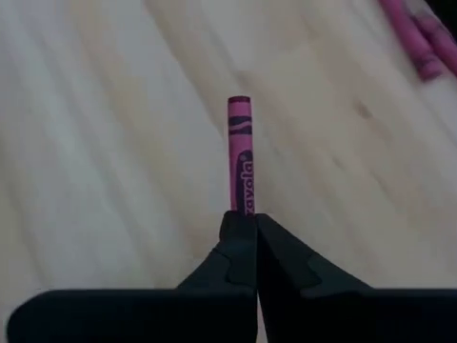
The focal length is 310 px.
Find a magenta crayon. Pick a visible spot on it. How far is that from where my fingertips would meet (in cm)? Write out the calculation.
Where the fingertips would meet: pixel (256, 225), depth ≈ 10.9 cm
Magenta crayon: pixel (239, 151), depth ≈ 10.8 cm
Ahead = object depth − fingertip depth = 10.8 − 10.9 = -0.1 cm
Right of the fingertips ≈ -0.6 cm
Down from the fingertips ≈ -2.6 cm
Total distance = √(ahead² + right² + down²) = √((-0.1)² + (-0.6)² + (-2.6)²) = 2.7 cm
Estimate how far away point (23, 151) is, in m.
0.14
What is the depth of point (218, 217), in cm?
13.6
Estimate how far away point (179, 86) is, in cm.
15.1
